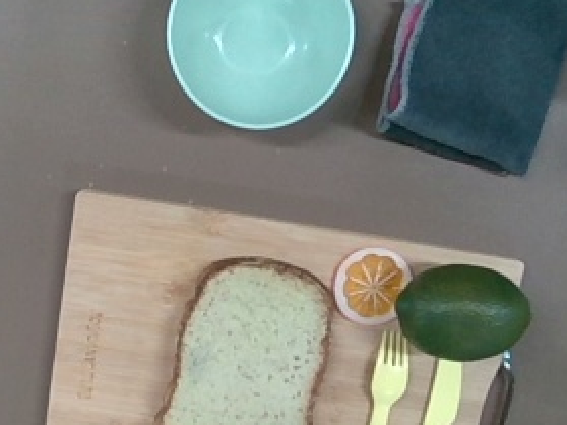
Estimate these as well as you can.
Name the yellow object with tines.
a fork
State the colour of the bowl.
light turquoise
How far apart are pixel x=320, y=29 and the wooden cutting board at x=114, y=360 in real space, point to point? Answer in cm. Roughly is fine. Tell me briefly.
Around 27 centimeters, point to point.
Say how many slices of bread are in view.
one
